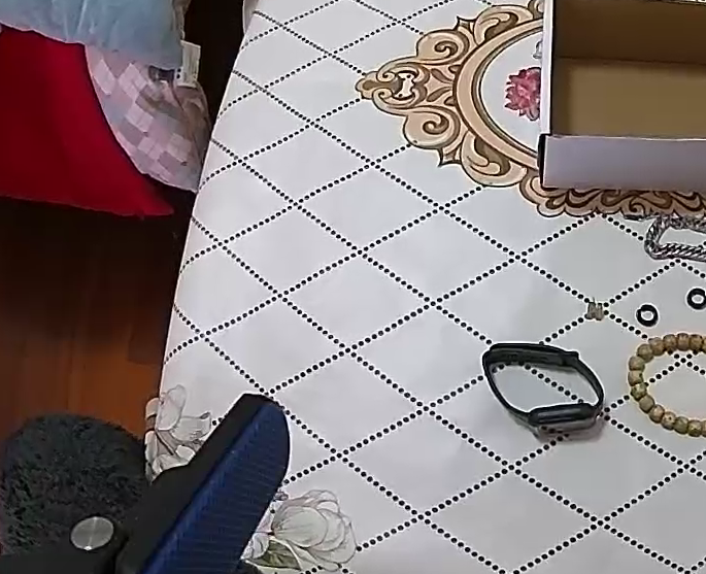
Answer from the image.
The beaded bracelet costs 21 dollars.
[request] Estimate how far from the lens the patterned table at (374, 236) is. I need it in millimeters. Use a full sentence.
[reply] From the lens, the patterned table at (374, 236) is about 438 mm away.
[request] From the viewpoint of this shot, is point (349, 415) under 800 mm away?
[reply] yes
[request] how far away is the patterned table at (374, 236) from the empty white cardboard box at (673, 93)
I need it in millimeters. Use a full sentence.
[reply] Between the empty white cardboard box at (673, 93) and the patterned table at (374, 236), the distance is 249 mm.
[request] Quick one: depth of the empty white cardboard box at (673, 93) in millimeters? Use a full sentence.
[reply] In camera coordinates, the empty white cardboard box at (673, 93) has a depth of 414 mm.
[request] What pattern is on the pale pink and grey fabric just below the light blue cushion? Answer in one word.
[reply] Checkered
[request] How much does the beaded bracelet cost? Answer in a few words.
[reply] 21 dollars
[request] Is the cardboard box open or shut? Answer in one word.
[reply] Open
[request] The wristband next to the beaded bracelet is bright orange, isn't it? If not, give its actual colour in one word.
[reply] Black
